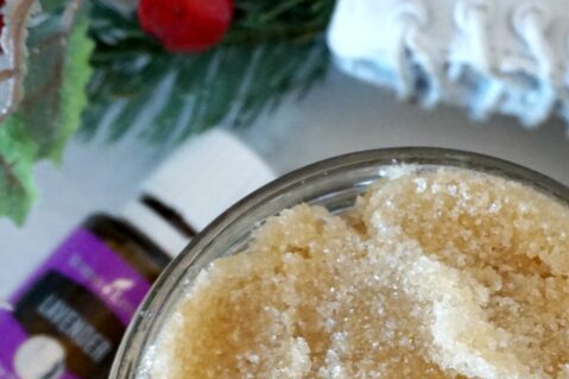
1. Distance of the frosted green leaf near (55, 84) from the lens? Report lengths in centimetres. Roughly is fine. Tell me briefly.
The distance between the lens and the frosted green leaf near (55, 84) is 22 centimetres.
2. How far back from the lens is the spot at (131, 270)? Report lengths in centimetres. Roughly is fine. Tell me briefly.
The distance from the camera to the spot at (131, 270) is 23 centimetres.
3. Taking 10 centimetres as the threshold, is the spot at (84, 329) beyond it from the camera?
Yes
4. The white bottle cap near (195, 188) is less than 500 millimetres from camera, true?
Yes
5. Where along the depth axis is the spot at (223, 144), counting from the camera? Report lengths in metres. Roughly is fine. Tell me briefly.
The camera is separated from the spot at (223, 144) by 0.24 metres.
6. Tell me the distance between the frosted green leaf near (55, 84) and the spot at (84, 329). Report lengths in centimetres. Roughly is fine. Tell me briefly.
Between the frosted green leaf near (55, 84) and the spot at (84, 329), the distance is 4 centimetres.
